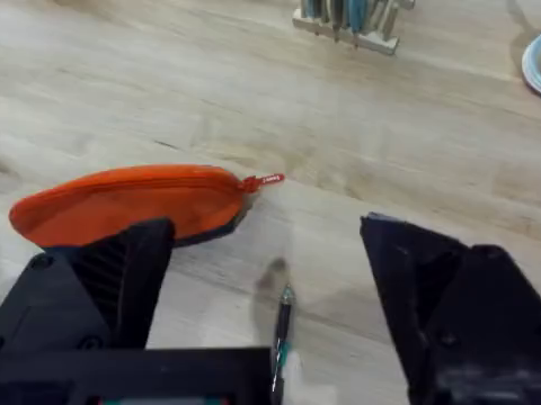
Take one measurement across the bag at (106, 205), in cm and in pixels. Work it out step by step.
True size: about 21.9 cm
Endpoints: (13, 206), (245, 204)
Size in the image = sqrt((245 - 13)^2 + (206 - 204)^2) = 232 px
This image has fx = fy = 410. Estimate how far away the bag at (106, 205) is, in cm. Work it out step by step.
Distance from the camera = focal length * true size / size in the image = 410 * 21.9 / 232 = 38.7 cm
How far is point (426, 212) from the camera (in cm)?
44.1
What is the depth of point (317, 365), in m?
0.414
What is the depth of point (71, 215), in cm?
40.1
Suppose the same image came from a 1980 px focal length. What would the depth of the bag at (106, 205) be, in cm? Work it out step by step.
Distance from the camera = focal length * true size / size in the image = 1980 * 21.9 / 232 = 186.9 cm
